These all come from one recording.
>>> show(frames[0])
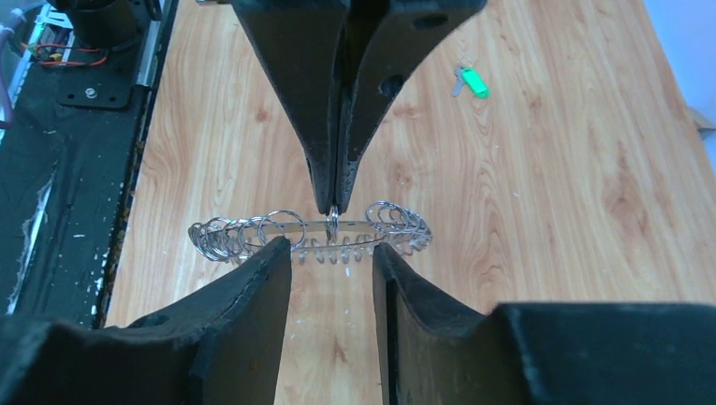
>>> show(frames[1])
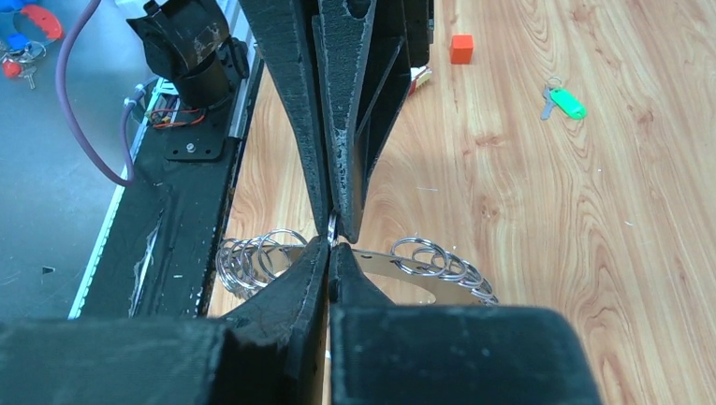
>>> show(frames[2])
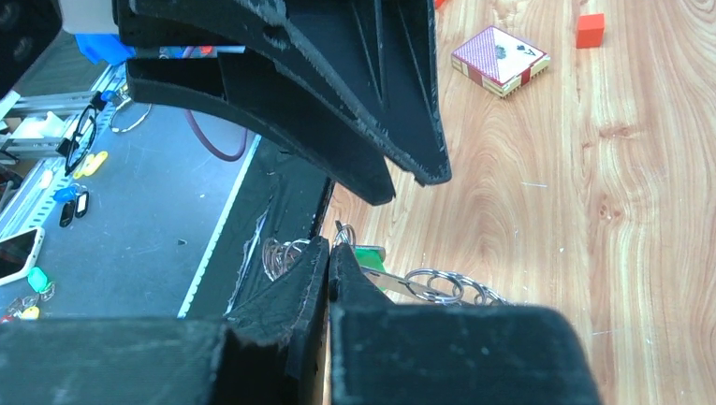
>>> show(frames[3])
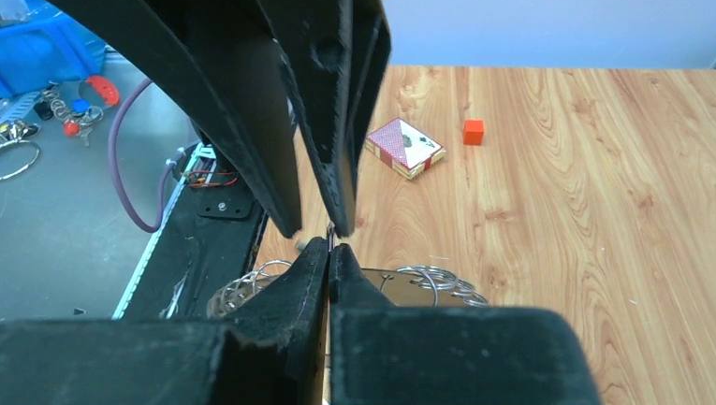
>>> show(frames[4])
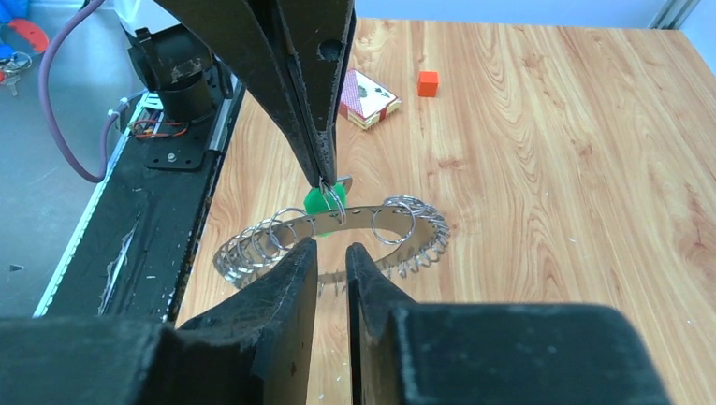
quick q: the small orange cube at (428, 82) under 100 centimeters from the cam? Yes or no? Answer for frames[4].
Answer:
Yes.
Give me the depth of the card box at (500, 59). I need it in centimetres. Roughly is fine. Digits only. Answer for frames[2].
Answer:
47
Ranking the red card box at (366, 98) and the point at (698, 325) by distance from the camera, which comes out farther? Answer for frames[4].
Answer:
red card box at (366, 98)
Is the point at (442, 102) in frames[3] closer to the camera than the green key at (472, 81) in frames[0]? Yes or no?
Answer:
No.
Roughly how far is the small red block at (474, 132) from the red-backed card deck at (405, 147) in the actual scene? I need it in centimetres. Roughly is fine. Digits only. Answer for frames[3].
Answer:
10
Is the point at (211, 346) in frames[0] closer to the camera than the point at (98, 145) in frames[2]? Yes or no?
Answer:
Yes.
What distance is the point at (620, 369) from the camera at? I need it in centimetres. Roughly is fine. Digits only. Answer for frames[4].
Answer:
3
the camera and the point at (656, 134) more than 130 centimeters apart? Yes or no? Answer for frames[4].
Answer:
No.
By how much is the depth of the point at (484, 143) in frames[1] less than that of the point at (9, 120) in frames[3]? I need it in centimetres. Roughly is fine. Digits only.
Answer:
20
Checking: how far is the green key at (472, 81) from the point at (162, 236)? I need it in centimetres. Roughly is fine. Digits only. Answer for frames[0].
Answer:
41
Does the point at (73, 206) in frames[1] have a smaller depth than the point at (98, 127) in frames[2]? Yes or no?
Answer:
Yes.
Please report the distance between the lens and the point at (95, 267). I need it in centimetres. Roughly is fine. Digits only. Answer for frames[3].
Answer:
47
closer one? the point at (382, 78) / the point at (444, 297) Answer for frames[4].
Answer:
point at (444, 297)
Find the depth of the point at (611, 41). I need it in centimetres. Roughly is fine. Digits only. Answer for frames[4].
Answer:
67
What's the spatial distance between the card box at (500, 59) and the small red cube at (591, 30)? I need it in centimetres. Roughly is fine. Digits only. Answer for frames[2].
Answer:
10
